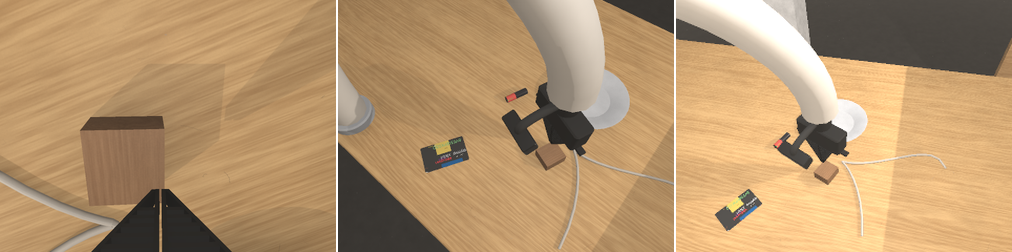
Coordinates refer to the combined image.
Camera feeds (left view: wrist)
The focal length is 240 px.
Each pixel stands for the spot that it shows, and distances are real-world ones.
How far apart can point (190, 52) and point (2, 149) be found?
0.117 m

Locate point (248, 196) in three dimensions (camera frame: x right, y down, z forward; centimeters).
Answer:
(5.3, 4.6, 15.7)

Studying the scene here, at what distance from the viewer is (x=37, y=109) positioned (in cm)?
12.8

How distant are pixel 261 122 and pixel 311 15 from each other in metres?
0.060

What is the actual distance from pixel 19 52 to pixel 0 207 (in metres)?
0.095

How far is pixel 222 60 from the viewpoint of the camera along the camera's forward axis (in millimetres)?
127

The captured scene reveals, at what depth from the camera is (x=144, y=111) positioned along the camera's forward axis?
133 millimetres

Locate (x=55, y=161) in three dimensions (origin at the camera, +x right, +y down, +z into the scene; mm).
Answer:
(-65, 21, 139)

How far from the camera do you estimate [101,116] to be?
0.132 m

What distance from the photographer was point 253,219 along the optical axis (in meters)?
0.163

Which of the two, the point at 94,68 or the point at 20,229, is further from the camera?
the point at 20,229

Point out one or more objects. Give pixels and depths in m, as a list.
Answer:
- block (123,158): 0.118 m

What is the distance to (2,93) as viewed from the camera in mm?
125

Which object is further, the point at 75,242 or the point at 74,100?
the point at 75,242

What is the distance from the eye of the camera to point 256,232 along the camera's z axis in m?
0.168

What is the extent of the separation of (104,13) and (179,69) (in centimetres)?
4.5

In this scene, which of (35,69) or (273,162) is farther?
(273,162)

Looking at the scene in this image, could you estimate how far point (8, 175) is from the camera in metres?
0.138
